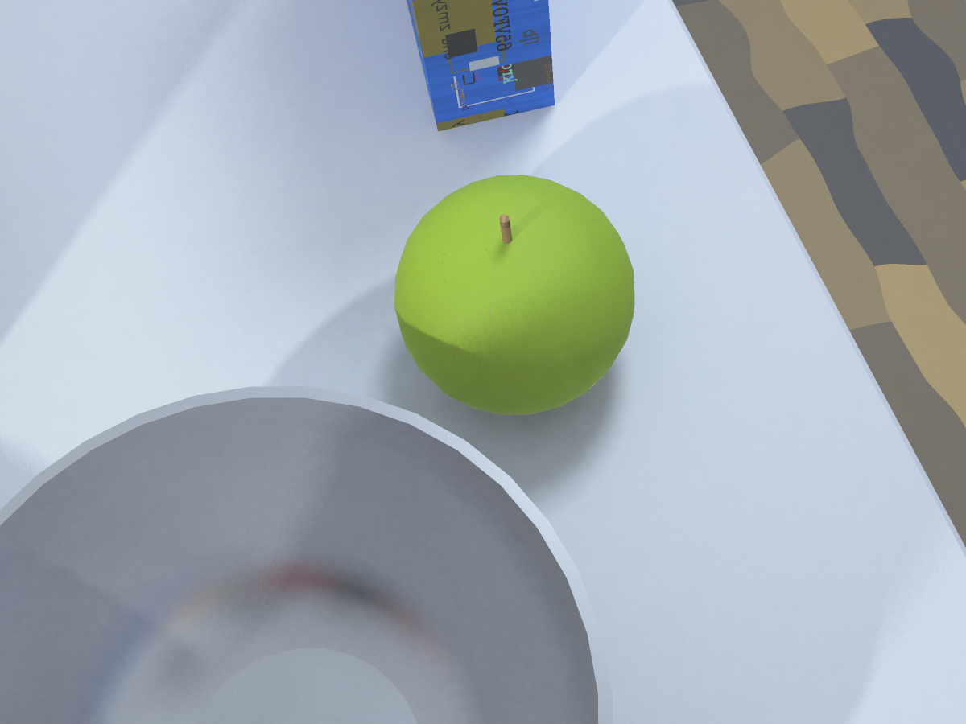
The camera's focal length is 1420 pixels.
Say how far the spot at x=154, y=25 is from the spot at x=314, y=417. Give it in millimeters. Format: JSON

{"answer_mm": 194}

Check whether the spot at x=460, y=722 lies at a greater depth than the spot at x=154, y=25. Format: JSON

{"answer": false}

So how far away from us is the spot at x=715, y=590 in this picture in millimeters? Format: JSON

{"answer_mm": 376}

Out of the spot at x=300, y=204 and the spot at x=314, y=417, which is closer in? Format: JSON

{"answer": "spot at x=314, y=417"}

